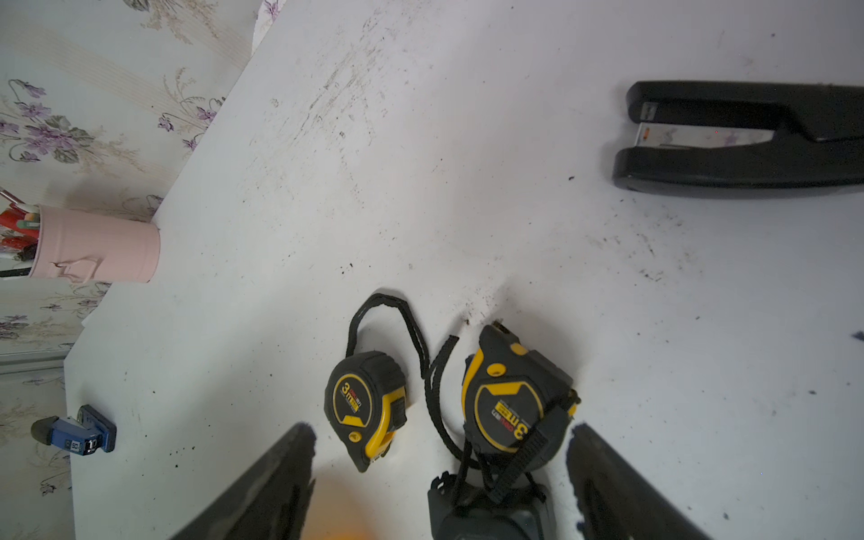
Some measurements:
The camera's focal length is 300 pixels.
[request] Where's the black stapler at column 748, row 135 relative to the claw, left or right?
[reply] right
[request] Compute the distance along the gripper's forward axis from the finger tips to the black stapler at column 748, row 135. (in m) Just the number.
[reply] 0.089
